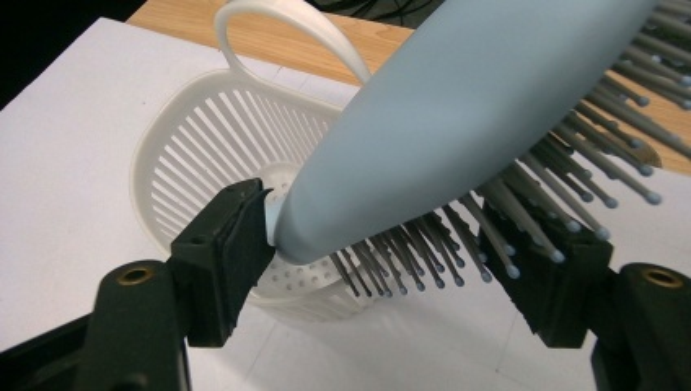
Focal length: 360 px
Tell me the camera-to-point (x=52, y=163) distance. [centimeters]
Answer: Roughly 31.8 cm.
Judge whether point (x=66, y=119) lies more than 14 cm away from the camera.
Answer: yes
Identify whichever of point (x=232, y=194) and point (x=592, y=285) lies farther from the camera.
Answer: That's point (x=232, y=194).
